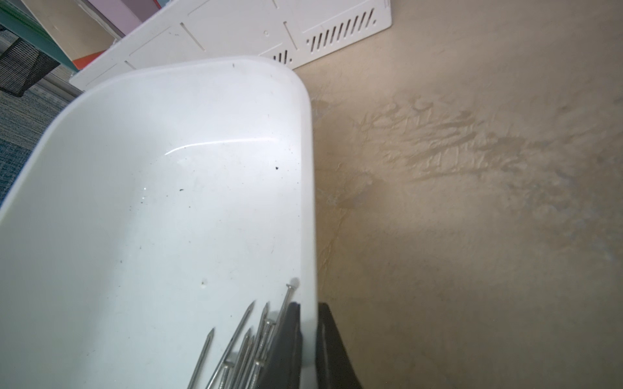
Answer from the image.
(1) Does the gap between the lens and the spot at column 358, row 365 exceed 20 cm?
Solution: No
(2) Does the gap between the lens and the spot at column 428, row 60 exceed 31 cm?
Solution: No
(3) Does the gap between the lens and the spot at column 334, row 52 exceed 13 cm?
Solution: Yes
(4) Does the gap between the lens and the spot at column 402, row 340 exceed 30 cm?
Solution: No
